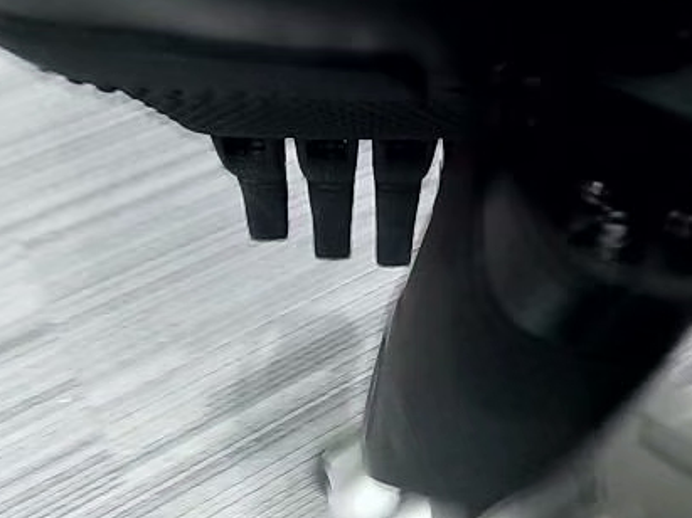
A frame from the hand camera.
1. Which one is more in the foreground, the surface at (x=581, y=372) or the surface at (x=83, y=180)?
surface at (x=581, y=372)
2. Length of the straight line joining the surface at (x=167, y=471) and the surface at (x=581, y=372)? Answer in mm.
537
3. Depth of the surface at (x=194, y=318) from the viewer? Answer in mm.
547
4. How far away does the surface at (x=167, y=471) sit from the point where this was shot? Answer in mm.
519
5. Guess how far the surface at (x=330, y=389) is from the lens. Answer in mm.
539
